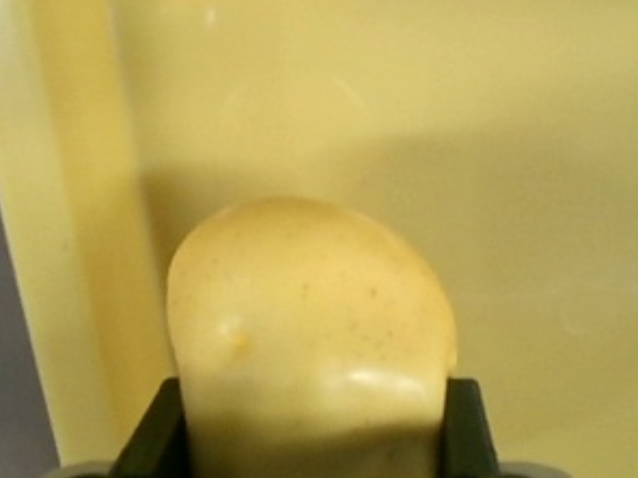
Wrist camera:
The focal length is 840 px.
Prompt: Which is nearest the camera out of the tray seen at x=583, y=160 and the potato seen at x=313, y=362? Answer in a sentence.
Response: The tray seen at x=583, y=160 and the potato seen at x=313, y=362 differ in depth, and the closer of them is the potato.

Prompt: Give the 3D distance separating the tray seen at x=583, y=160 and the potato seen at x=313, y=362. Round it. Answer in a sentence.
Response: The distance of the tray seen at x=583, y=160 from the potato seen at x=313, y=362 is about 12 cm.

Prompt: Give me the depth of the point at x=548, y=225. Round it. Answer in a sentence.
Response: The photo places the point at x=548, y=225 at a depth of 22 cm.

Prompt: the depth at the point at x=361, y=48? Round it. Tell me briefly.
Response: The depth of the point at x=361, y=48 is 21 cm.

